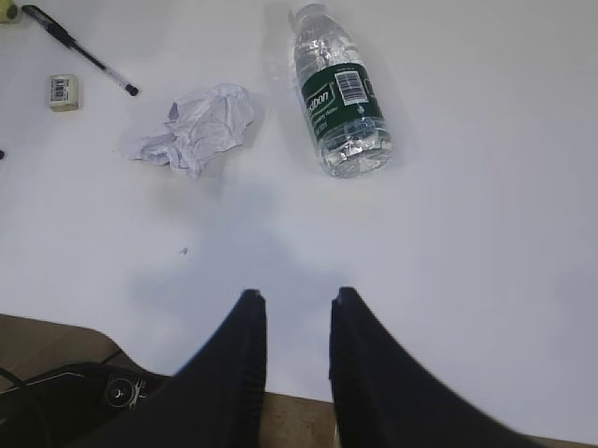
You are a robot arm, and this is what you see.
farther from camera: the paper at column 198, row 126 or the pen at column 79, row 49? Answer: pen
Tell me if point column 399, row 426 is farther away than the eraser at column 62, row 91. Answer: nope
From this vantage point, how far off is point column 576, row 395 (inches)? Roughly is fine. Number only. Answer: 14
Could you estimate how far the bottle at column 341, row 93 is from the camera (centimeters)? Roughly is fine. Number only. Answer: 38
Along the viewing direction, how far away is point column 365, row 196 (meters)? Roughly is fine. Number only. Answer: 0.41
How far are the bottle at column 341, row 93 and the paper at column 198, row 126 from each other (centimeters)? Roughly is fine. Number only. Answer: 12
